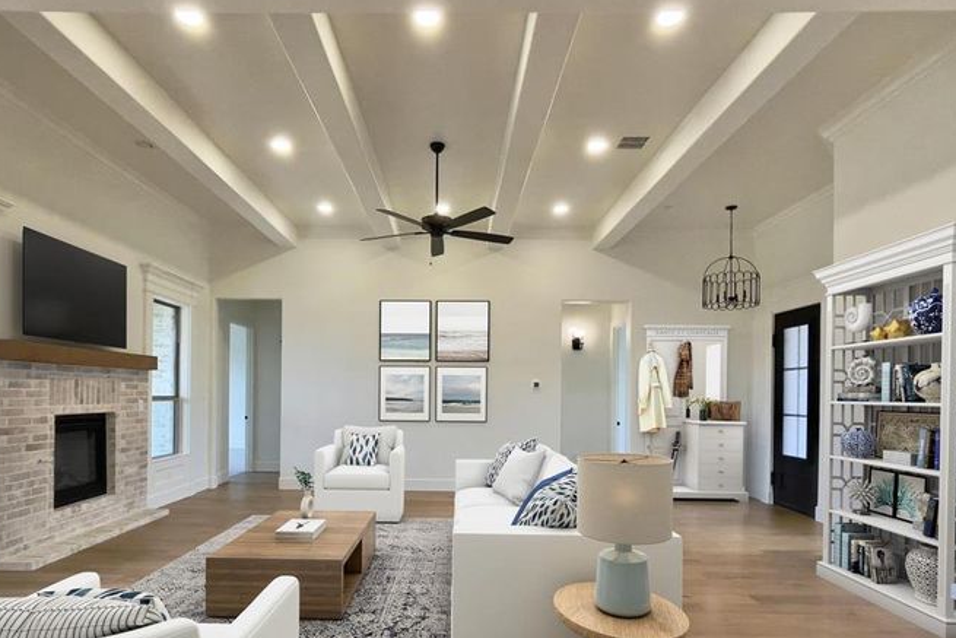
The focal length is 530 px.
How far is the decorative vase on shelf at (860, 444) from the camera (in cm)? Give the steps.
Edges: (840, 442), (876, 442)
Real size ≈ 23.2 cm
Size in pixels = 876 − 840 = 36 px
Distance from the camera = focal length × real size / size in pixels = 530 × 23.2 / 36 = 341.6 cm
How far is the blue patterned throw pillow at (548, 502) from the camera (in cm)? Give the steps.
Edges: (513, 520), (577, 520)
Real size ≈ 28.9 cm
Size in pixels = 577 − 513 = 64 px
Distance from the camera = focal length × real size / size in pixels = 530 × 28.9 / 64 = 239.3 cm
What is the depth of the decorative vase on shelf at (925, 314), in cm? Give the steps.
Edges: (933, 287), (933, 333)
Real size ≈ 25.8 cm
Size in pixels = 333 − 287 = 46 px
Distance from the camera = focal length × real size / size in pixels = 530 × 25.8 / 46 = 297.3 cm
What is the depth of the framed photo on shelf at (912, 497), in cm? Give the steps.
Edges: (912, 475), (909, 522)
Real size ≈ 28.7 cm
Size in pixels = √((912 − 909)² + (522 − 475)²) = 47 px
Distance from the camera = focal length × real size / size in pixels = 530 × 28.7 / 47 = 323.6 cm
